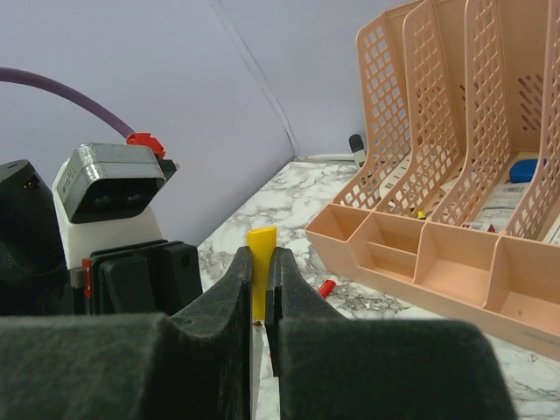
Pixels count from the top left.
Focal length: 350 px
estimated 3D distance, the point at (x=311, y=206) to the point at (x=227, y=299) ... 63.4 centimeters
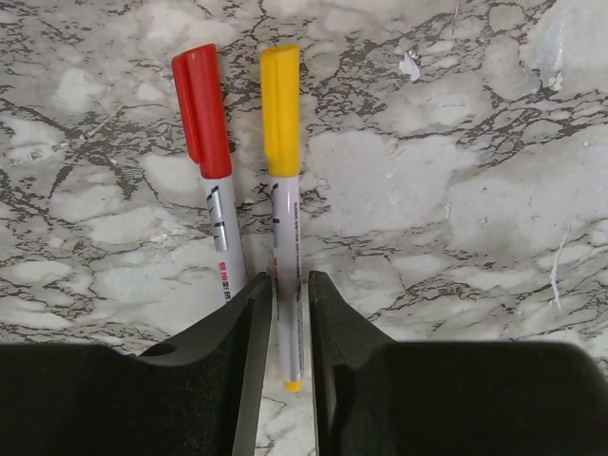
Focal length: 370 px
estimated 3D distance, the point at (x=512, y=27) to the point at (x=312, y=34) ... 6.9 centimeters
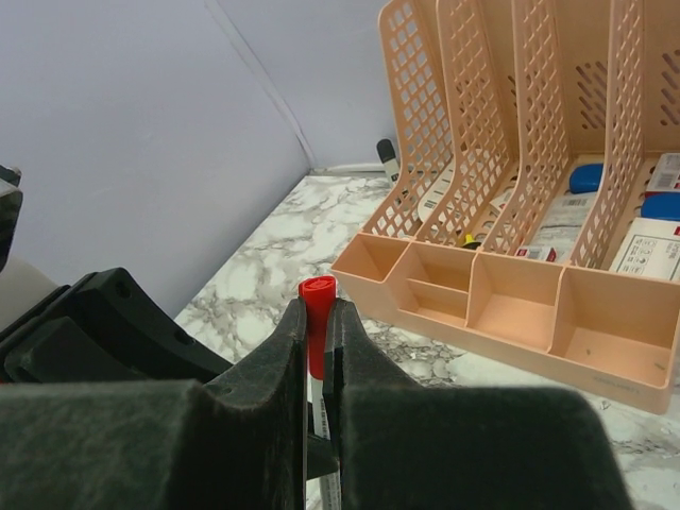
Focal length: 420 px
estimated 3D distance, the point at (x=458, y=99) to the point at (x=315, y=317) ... 42.8 centimeters
